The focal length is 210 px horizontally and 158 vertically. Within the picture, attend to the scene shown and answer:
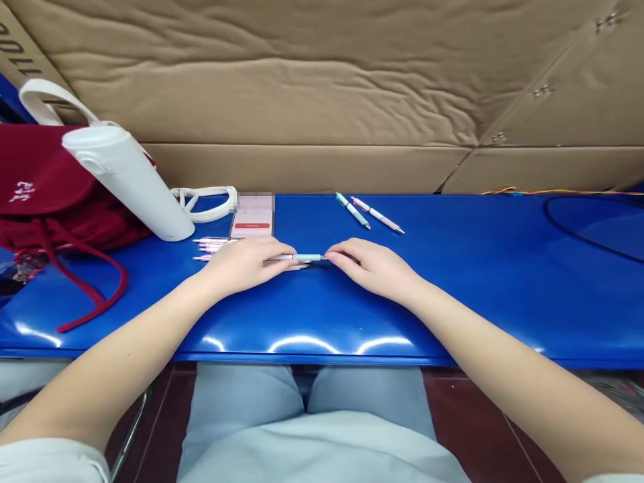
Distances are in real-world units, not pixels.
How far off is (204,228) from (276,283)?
206 mm

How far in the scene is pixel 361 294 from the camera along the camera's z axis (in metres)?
0.304

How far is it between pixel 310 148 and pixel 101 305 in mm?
461

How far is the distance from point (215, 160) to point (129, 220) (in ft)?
0.685

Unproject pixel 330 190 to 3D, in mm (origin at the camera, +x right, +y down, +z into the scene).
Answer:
(16, -152, 487)

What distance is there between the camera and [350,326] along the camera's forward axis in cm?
27.2

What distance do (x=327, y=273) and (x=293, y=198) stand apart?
245 millimetres

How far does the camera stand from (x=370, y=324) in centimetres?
27.7

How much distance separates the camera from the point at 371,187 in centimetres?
49.9

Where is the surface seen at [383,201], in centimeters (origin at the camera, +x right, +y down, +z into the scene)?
(13.3, -11.9, 50.9)

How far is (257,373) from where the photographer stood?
327 mm

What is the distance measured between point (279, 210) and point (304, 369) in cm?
56.3

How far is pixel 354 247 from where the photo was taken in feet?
0.937

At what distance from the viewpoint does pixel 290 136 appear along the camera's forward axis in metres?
0.364

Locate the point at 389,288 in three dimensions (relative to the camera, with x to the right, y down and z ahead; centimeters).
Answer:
(7.5, 7.2, 26.3)

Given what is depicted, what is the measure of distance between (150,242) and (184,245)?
0.060 meters

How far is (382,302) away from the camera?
29.8 cm

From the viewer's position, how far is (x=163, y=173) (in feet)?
1.226
